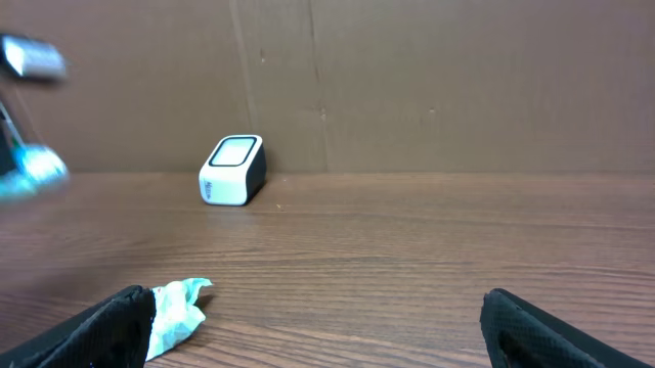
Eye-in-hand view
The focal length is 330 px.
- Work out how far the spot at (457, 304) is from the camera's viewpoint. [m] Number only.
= 0.327
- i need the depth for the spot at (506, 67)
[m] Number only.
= 0.511
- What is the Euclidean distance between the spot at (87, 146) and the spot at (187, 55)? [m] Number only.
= 0.413
